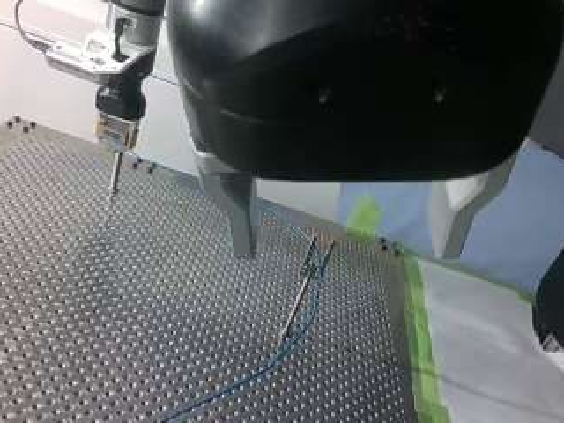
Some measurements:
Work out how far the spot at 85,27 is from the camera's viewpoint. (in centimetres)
161.8 cm
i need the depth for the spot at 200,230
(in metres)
0.938 m
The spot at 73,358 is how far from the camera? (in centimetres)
61.4 cm
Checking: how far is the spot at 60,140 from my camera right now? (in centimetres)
105.7 cm
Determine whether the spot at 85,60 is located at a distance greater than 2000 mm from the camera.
nope
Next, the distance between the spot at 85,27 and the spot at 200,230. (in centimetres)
98.7 cm
